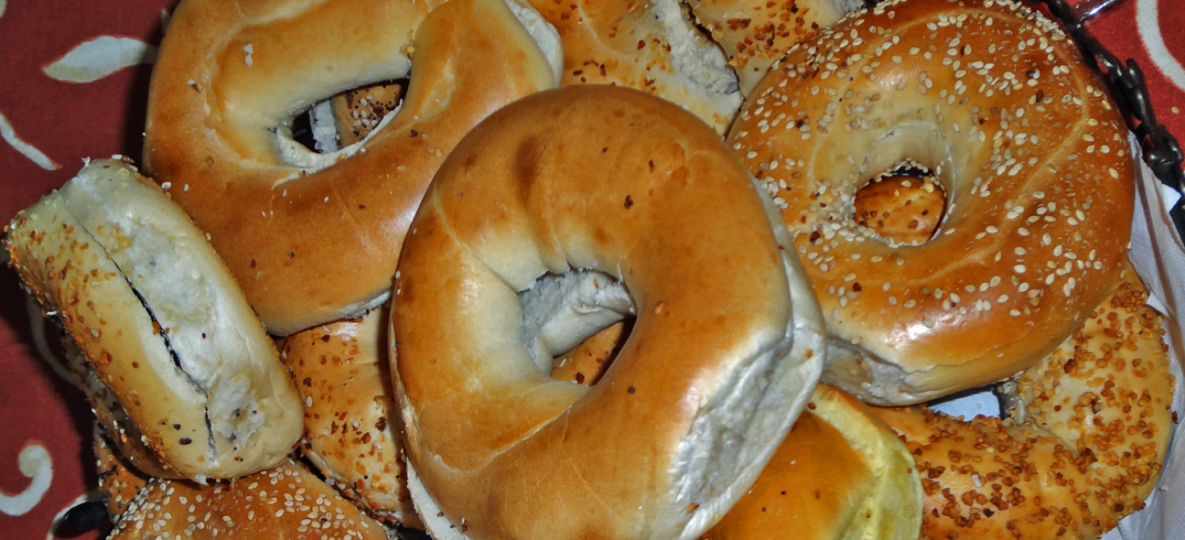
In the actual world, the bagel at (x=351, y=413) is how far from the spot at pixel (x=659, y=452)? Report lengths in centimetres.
About 10.8 centimetres.

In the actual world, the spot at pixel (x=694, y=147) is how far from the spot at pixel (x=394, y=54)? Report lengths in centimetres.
About 10.0 centimetres.

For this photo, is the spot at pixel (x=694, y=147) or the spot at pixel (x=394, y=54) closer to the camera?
The spot at pixel (x=694, y=147), by the look of it.

